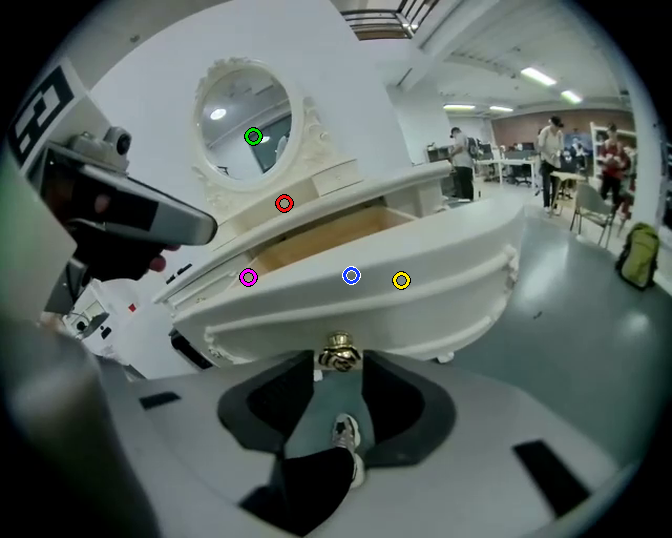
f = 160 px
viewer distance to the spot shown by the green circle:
278 cm
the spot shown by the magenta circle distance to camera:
29 cm
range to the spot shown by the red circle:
62 cm
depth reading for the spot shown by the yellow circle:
9 cm
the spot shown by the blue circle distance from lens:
9 cm
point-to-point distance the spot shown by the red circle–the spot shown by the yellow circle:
66 cm
